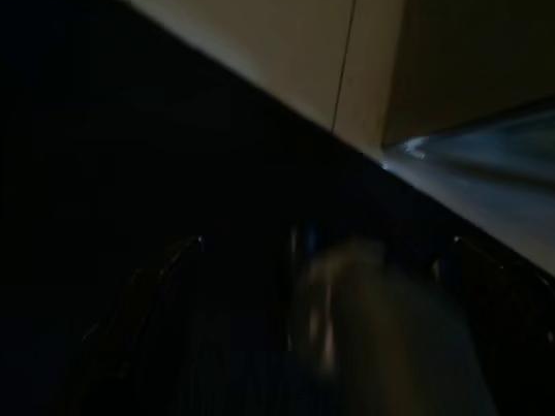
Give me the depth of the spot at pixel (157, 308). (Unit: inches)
Close to 3.1 in.

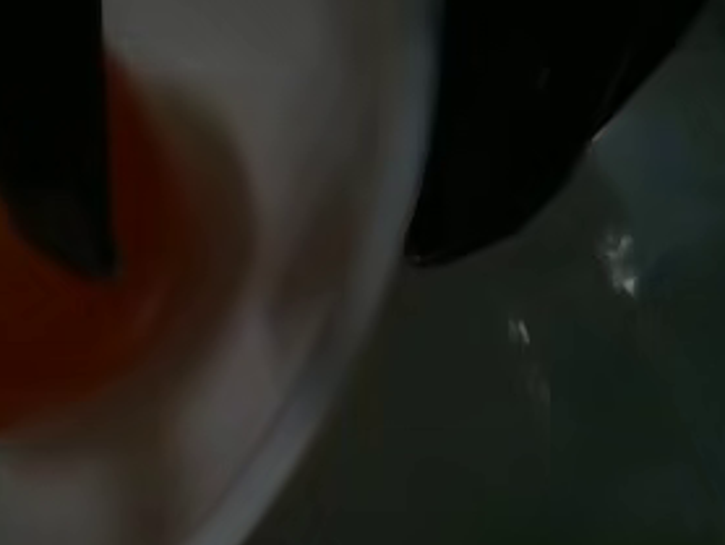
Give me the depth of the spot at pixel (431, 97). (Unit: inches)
Close to 3.7 in.

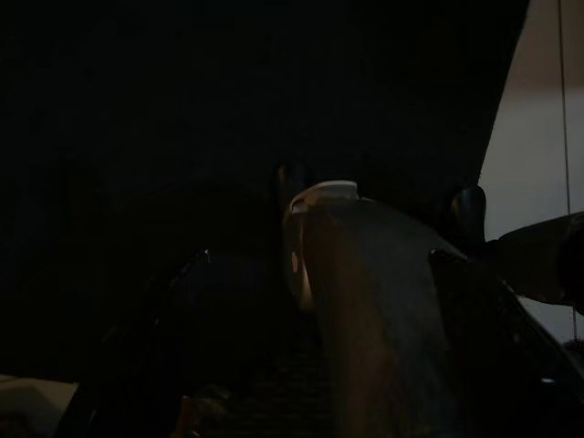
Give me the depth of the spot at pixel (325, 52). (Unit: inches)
Close to 22.6 in.

